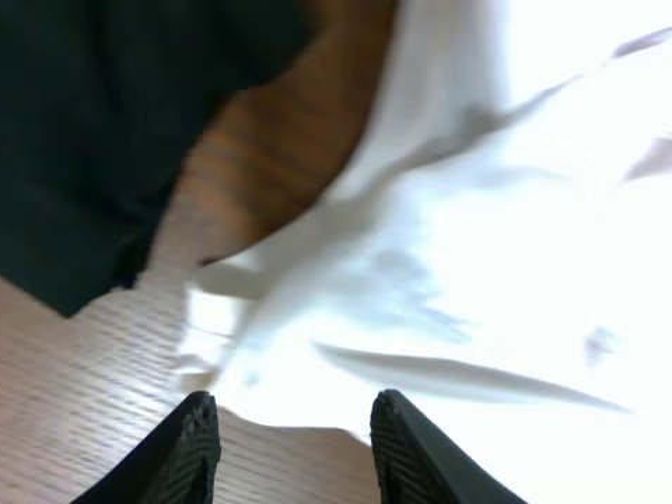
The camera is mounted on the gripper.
**Distance from camera: which is greater, the surface at (81, 206) or the surface at (619, 216)?**
surface at (619, 216)

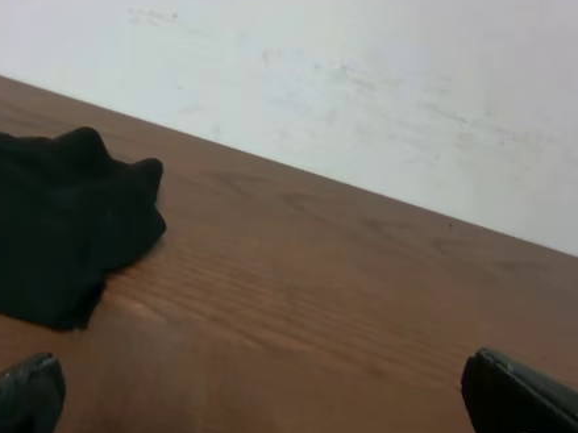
**Distance from camera: which is greater, the surface at (533, 315) or the surface at (82, 215)?**
surface at (533, 315)

